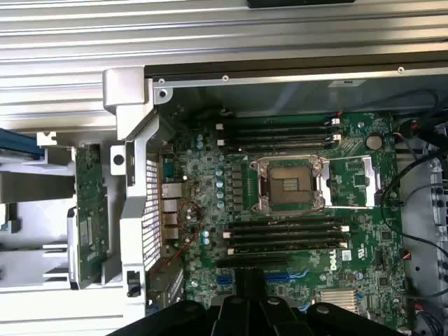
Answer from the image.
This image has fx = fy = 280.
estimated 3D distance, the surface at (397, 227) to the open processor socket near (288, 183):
0.152 meters.
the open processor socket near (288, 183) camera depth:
0.357 meters.
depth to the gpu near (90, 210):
0.318 meters.
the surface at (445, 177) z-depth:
0.359 meters.
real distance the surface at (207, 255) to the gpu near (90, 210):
0.153 meters.
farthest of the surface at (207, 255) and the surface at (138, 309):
The surface at (207, 255).
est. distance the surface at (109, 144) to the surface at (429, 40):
0.471 meters.
